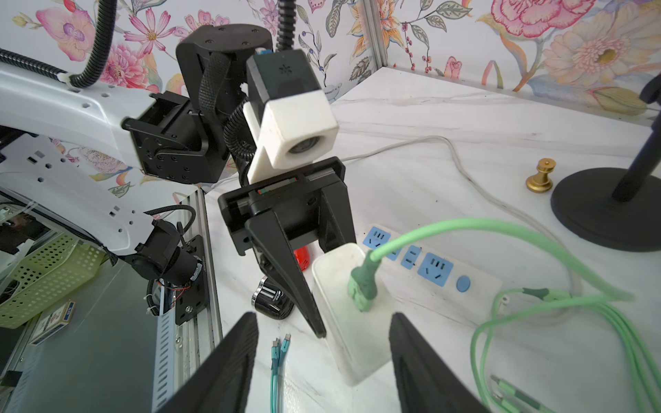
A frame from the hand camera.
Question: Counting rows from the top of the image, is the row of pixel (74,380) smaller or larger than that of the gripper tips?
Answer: Larger.

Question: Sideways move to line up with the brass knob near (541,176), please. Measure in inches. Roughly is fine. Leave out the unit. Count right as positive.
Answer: +12

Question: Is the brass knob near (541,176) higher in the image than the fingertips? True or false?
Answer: True.

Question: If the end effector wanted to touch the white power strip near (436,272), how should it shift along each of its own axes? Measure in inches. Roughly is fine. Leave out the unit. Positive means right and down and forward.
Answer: (+6, +5, +7)

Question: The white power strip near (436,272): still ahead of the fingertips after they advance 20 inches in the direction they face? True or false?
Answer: False.

